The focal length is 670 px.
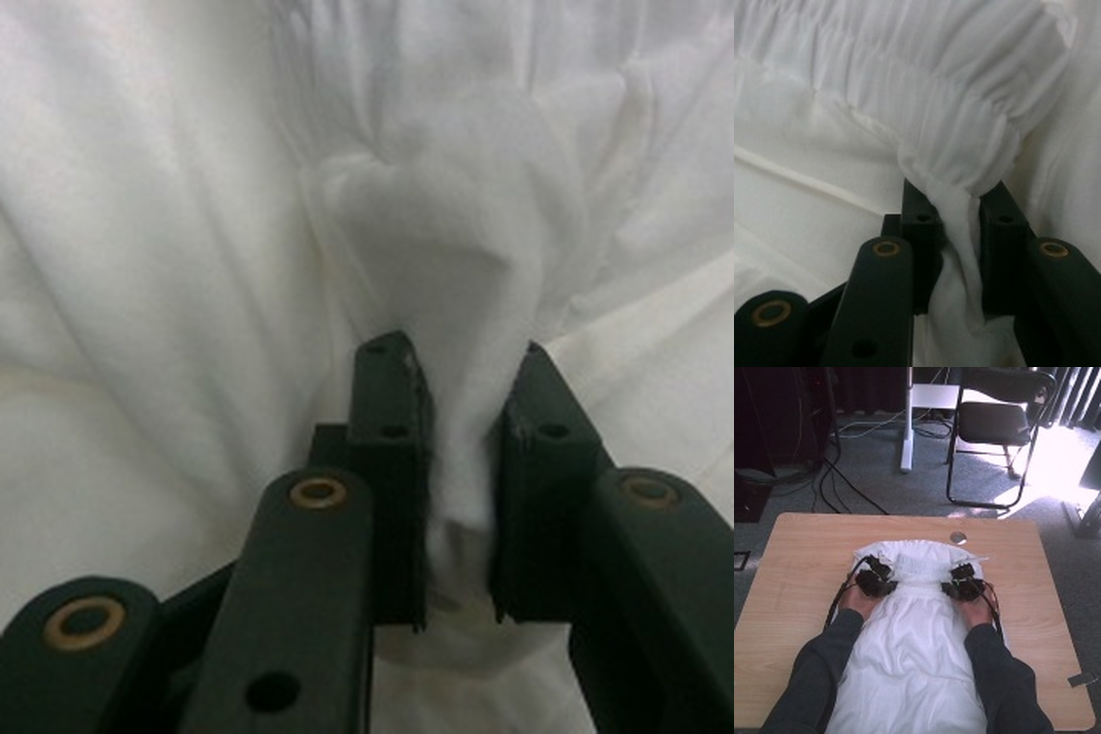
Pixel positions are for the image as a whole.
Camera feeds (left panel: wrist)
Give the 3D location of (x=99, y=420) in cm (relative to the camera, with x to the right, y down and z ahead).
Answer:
(-5.2, 1.1, 13.1)

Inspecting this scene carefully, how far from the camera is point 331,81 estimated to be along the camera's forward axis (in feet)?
0.404

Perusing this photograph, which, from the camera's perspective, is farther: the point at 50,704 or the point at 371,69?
the point at 371,69

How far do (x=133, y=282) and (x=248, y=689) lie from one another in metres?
0.087

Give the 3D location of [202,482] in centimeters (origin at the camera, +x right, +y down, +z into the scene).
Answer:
(-3.0, 2.1, 12.1)

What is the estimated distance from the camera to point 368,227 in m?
0.113

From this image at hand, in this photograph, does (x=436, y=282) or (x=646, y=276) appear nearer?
(x=436, y=282)

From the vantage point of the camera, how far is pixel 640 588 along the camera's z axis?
0.197 feet

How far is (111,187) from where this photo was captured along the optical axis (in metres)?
0.126

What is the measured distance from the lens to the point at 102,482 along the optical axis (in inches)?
4.95

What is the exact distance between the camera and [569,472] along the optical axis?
0.077 metres

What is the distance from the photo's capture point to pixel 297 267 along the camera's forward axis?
0.129 metres

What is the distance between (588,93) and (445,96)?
32 mm

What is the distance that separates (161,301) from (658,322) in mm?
107

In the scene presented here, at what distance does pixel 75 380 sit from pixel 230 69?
0.072 metres

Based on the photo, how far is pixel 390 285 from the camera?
0.367 ft

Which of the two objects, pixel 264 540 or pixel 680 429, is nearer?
pixel 264 540

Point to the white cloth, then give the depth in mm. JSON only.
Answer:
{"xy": [454, 288], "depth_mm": 99}
